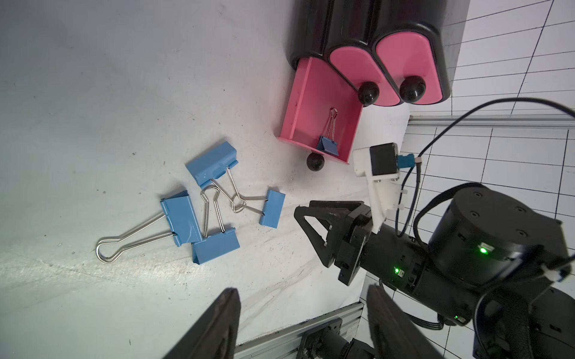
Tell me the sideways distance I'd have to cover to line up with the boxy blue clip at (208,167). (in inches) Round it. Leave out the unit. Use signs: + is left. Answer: 4
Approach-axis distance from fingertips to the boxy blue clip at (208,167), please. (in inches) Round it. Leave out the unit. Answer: 5
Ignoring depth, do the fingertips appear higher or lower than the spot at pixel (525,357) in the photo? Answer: higher
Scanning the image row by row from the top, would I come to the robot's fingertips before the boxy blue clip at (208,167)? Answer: no
